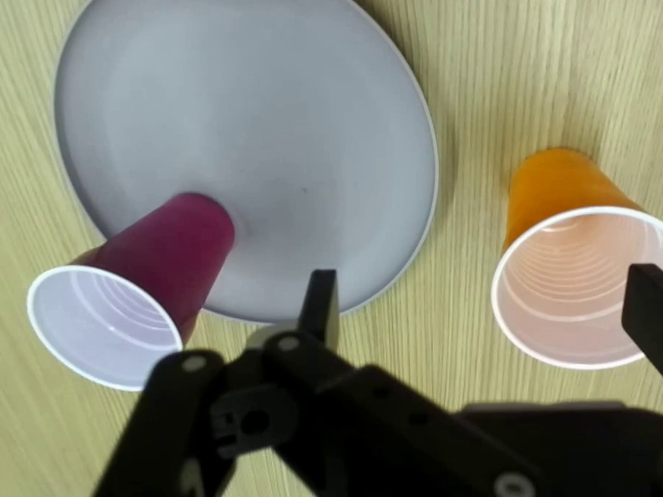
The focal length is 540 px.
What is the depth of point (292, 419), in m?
0.117
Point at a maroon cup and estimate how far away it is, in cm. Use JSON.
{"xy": [165, 264], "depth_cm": 31.2}
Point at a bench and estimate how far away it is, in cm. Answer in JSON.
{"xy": [486, 52], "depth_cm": 31.9}
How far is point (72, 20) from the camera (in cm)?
34.5
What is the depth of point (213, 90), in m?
0.352
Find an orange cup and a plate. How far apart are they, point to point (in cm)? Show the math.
Orange cup: pixel (581, 277), depth: about 31.2 cm
Plate: pixel (259, 101), depth: about 35.1 cm
Offset across the image: about 22.6 cm
Depth offset = 35.1 - 31.2 = 3.9 cm
Distance = sqrt(offset across the image^2 + depth offset^2) = sqrt(22.6^2 + 3.9^2) = 22.9 cm
